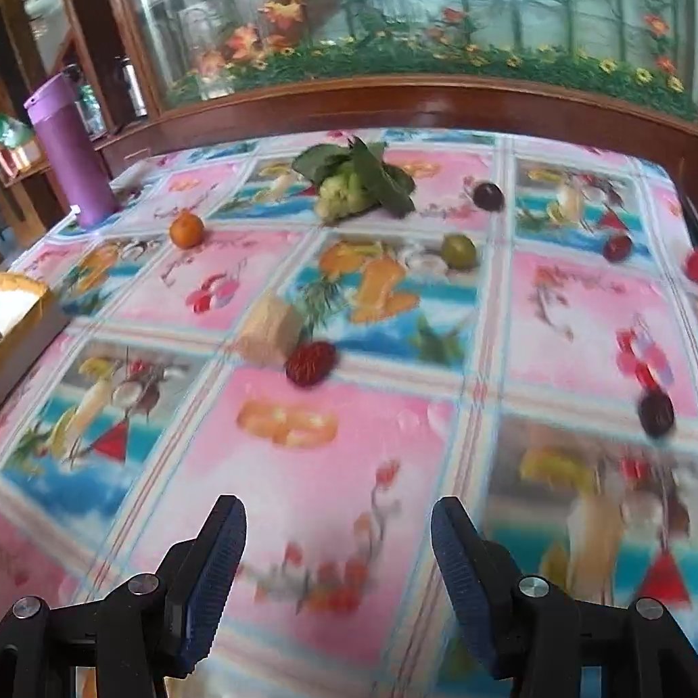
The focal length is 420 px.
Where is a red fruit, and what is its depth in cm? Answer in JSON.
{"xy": [309, 363], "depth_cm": 22.2}
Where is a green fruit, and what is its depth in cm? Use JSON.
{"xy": [457, 249], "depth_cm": 24.9}
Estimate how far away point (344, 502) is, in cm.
17.4
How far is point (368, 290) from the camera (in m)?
0.259
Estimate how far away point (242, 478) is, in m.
0.188
